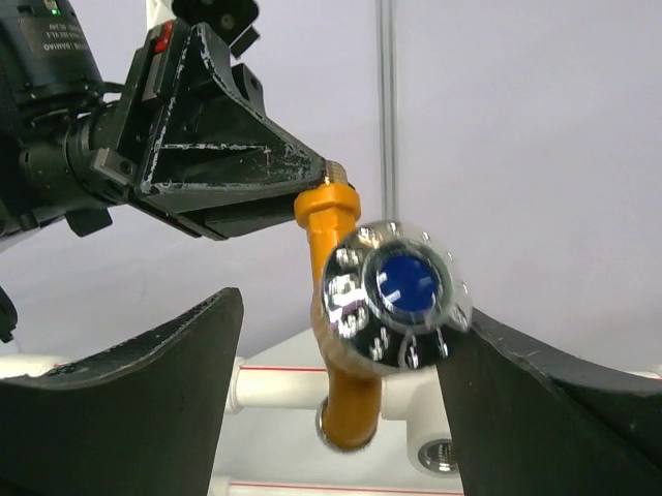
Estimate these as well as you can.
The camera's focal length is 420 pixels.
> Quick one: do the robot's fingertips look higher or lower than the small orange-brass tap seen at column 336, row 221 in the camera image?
Lower
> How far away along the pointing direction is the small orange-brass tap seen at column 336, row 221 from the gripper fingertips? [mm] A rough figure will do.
Roughly 32 mm
